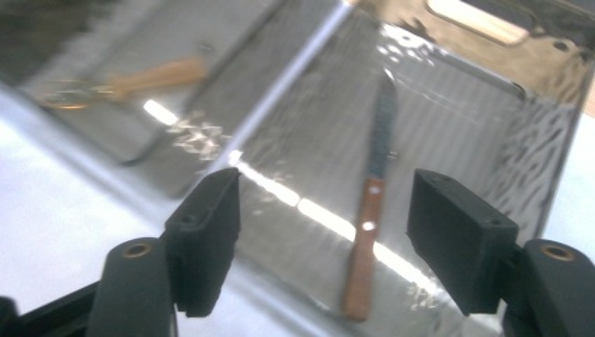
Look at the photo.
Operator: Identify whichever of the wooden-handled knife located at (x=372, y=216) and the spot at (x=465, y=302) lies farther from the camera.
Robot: wooden-handled knife located at (x=372, y=216)
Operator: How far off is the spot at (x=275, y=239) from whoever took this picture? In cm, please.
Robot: 22.2
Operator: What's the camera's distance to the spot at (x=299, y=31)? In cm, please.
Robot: 29.3
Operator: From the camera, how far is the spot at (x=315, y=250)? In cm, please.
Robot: 22.0
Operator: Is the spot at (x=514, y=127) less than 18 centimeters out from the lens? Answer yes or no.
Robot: No
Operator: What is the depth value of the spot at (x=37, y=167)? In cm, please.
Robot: 24.0
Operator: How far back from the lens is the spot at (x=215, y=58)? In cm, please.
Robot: 28.0
